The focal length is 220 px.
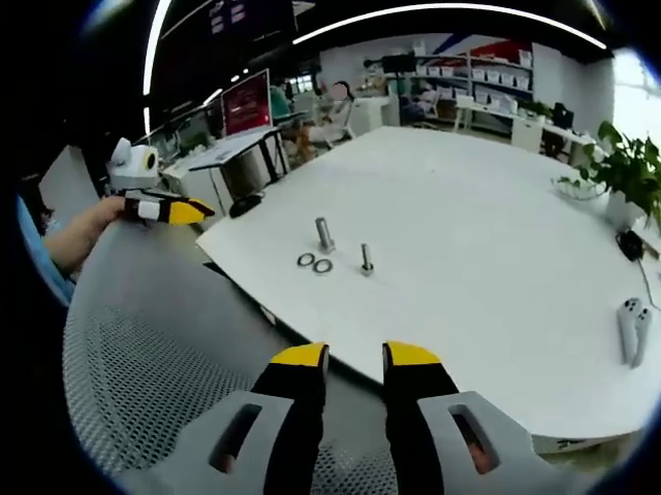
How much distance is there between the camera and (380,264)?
374 millimetres

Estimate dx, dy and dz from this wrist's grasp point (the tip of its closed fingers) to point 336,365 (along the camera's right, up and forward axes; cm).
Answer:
(-2.3, -9.6, 12.5)

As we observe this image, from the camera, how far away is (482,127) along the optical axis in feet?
12.56

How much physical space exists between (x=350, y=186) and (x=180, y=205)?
0.47 metres

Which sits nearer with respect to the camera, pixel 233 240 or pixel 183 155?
pixel 233 240

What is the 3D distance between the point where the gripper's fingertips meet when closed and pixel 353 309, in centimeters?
19.0

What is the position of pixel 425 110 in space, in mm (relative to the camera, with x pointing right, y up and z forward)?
(1782, 3066, 3950)

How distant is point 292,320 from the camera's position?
0.32 meters

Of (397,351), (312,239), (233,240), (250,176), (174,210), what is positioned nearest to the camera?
(397,351)

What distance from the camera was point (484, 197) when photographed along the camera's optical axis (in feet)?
1.58

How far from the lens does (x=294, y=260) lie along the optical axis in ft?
1.36

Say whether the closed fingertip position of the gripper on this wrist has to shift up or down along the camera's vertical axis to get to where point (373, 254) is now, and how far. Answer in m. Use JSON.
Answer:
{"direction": "up", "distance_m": 0.044}

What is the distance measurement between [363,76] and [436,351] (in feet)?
20.30

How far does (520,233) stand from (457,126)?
3.21 metres

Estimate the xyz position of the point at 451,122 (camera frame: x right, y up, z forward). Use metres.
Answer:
(2.528, 2.987, 4.110)

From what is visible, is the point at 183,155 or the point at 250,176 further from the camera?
the point at 183,155

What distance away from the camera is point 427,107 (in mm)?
3926

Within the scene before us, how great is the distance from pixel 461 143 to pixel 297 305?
987 mm

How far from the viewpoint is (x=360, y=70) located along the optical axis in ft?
14.15

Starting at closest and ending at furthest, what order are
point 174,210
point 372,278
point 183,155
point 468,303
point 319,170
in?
point 174,210
point 468,303
point 372,278
point 319,170
point 183,155

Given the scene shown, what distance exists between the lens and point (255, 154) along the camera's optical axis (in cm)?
231.4

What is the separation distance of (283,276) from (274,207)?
28.4cm

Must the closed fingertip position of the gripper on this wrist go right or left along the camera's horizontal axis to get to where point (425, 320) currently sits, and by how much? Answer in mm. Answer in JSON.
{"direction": "right", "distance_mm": 101}

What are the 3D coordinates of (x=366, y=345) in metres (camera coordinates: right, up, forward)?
(0.028, -0.130, 0.268)

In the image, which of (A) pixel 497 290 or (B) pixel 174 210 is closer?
(B) pixel 174 210

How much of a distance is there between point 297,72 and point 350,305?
5.97 m

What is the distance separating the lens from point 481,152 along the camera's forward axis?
0.74 metres
